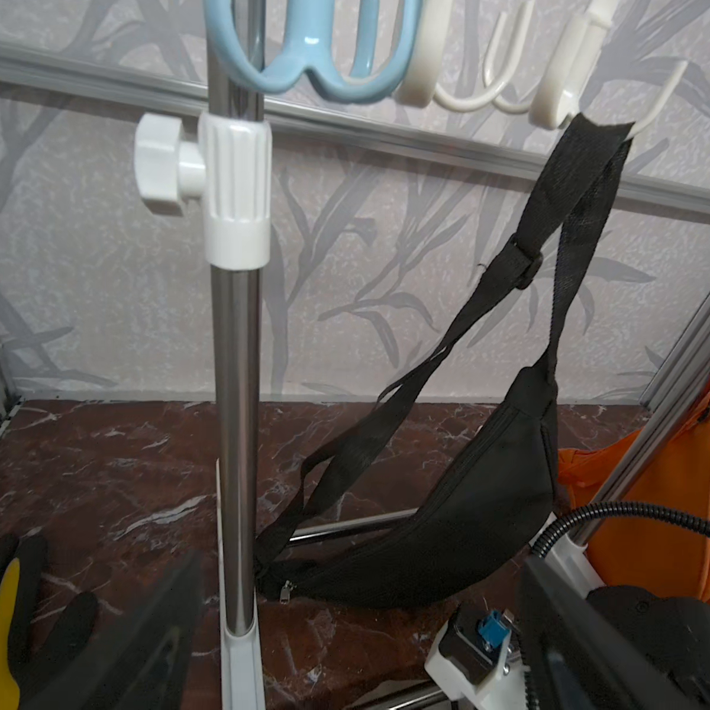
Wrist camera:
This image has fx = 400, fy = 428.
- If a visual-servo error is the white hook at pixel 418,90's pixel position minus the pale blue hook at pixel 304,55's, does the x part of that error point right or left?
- right
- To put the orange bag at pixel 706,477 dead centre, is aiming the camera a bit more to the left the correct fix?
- no
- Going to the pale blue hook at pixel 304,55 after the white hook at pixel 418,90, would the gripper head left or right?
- left
